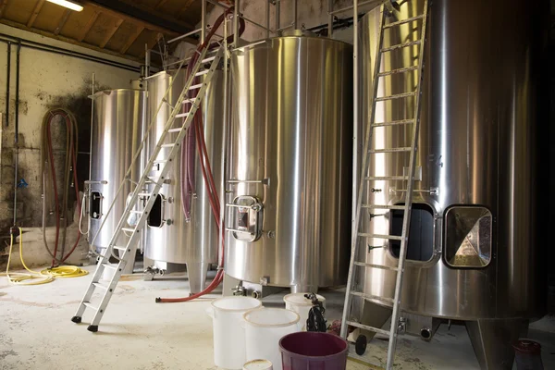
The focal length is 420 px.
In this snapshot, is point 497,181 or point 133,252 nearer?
point 497,181

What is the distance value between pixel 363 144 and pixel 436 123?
2.10 ft

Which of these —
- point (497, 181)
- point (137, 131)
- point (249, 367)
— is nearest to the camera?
point (249, 367)

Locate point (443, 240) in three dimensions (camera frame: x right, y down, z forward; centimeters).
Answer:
(117, 40, 297)

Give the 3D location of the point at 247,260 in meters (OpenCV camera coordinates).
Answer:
(-0.29, 0.74, 4.11)

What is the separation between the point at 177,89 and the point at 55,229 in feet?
10.9

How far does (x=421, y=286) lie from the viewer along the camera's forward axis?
9.82 ft

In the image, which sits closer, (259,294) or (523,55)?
(523,55)

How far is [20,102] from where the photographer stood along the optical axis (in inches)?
250

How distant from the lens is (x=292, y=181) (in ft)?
13.0

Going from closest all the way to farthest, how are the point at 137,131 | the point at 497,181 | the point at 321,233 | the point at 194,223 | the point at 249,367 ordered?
the point at 249,367, the point at 497,181, the point at 321,233, the point at 194,223, the point at 137,131

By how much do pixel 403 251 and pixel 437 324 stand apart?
3.49ft

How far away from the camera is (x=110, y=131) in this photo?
636cm

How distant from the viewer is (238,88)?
4.35m

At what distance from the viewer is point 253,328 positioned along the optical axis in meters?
2.60

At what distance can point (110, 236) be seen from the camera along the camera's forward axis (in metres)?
6.11

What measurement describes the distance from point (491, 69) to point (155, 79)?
4.14m

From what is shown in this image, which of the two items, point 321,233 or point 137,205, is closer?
point 321,233

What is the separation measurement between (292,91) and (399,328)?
228 centimetres

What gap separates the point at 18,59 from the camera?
20.6 feet

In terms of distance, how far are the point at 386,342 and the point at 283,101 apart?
2318 millimetres

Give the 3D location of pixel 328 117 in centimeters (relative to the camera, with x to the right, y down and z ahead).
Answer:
(49, -65, 402)

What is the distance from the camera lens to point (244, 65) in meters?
4.29
